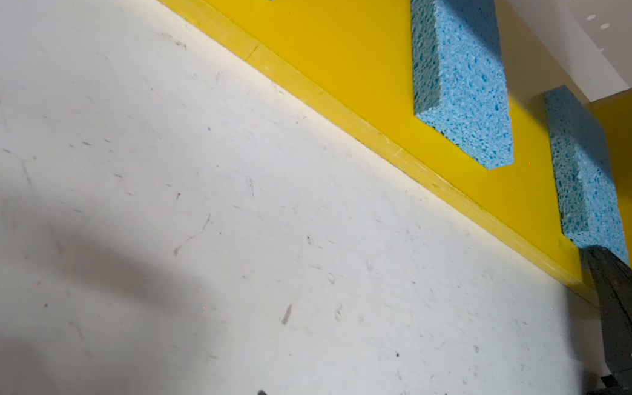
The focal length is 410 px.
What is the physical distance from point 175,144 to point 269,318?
69mm

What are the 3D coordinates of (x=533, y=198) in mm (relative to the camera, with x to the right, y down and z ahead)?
(139, 2, 324)

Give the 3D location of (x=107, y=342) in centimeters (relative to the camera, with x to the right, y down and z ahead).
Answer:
(-6.0, 3.9, 10.5)

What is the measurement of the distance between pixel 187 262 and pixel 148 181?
2.9 centimetres

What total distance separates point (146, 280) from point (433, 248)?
0.168m

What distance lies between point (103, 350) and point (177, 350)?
24 millimetres

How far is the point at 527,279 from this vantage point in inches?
12.55

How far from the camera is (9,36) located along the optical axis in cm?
10.4

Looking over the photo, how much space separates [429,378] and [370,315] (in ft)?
0.159

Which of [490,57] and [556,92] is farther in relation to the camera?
[556,92]

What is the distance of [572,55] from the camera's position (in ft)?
1.795

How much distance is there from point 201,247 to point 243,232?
2.0cm

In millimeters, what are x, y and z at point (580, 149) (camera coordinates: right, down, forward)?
(189, -33, 372)

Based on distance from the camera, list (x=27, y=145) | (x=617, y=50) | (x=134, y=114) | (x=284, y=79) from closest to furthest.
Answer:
(x=27, y=145), (x=134, y=114), (x=284, y=79), (x=617, y=50)

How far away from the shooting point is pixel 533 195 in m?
0.327

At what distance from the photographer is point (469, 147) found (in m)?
0.262

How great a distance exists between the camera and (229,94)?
6.38 inches

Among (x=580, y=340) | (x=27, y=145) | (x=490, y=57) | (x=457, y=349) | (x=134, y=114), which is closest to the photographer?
(x=27, y=145)

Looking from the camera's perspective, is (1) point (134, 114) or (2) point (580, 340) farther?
(2) point (580, 340)

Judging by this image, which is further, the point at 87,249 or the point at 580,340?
the point at 580,340

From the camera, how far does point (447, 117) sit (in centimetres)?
23.7

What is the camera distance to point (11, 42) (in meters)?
0.104

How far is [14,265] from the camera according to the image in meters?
0.092
